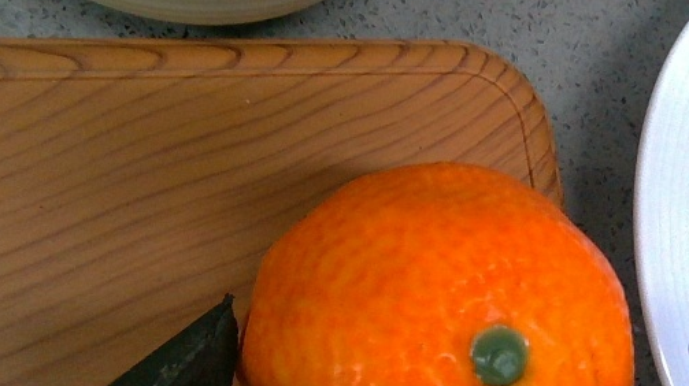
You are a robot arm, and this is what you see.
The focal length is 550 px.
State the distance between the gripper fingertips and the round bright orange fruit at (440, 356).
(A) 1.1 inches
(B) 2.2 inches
(A) 1.1 inches
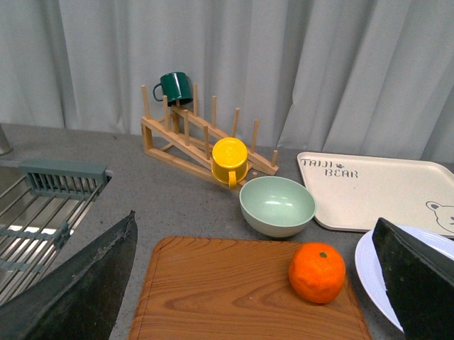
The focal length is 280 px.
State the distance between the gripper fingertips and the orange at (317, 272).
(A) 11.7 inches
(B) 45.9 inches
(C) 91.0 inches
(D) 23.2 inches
(A) 11.7 inches
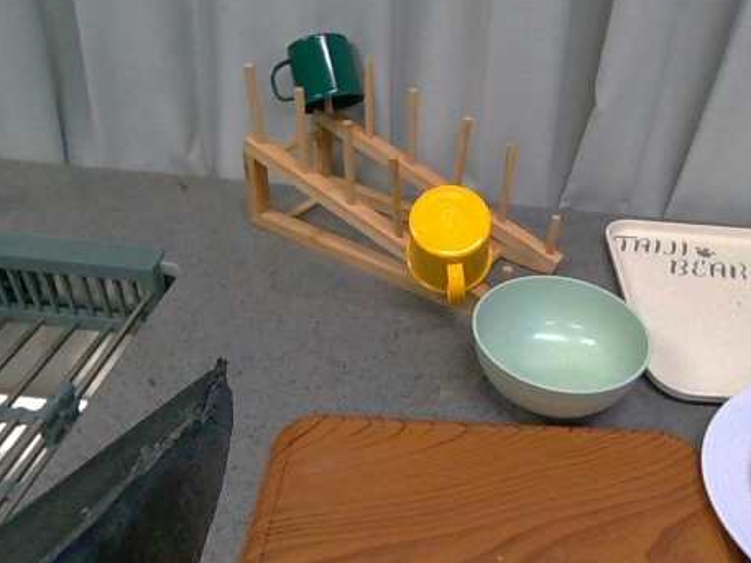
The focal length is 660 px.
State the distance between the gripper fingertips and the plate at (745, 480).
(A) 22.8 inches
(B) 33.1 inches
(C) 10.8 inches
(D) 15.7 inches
(D) 15.7 inches
